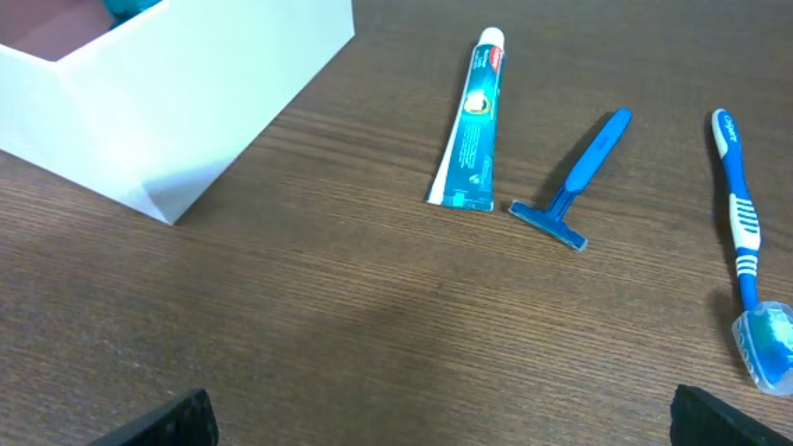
you're the gripper. is the toothpaste tube at <462, 183> less than 8.8 inches from your fingertips? Answer yes or no.
Answer: yes
